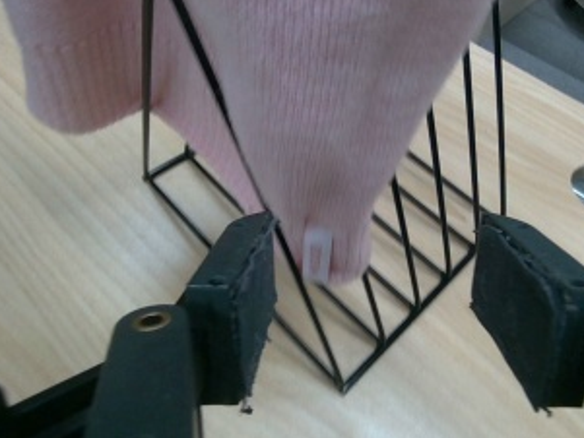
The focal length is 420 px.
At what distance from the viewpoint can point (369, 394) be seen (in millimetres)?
220

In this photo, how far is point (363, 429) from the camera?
21.1cm

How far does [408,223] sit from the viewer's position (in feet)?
0.91

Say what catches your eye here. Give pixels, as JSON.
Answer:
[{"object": "rack wire", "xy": [307, 303]}]

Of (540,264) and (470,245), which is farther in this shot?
(470,245)

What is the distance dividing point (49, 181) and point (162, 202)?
0.08 metres

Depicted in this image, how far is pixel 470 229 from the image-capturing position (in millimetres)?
275

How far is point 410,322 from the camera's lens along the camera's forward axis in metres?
0.24

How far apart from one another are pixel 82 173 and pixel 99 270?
0.259 ft

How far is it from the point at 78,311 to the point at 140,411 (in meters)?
0.22

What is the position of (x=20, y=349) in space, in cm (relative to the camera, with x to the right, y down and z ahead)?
(-14.1, 6.9, 23.7)

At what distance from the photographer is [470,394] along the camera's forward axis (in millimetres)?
218

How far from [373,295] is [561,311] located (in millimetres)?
171

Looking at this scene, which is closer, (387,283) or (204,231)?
(387,283)

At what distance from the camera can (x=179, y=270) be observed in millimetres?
261

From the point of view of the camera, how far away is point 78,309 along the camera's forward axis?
248mm

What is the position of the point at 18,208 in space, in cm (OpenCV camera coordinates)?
(-17.2, -0.7, 28.7)

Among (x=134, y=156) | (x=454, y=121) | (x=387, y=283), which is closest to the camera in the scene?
(x=387, y=283)
